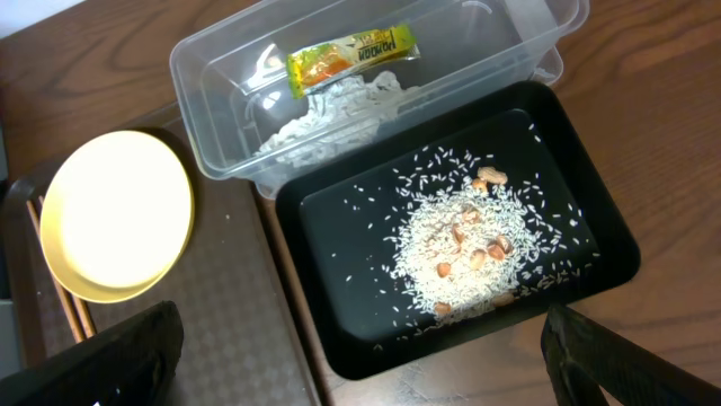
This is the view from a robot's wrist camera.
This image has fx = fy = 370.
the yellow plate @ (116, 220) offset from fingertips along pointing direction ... 29 centimeters.
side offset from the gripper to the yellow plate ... 27 centimeters left.
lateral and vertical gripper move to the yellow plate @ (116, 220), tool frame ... 27 centimeters left, 12 centimeters down.
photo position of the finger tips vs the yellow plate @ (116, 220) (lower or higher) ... Lower.
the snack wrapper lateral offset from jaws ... 4 centimeters left.
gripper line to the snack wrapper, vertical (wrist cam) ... 5 centimeters up.
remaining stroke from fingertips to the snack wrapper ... 32 centimeters.
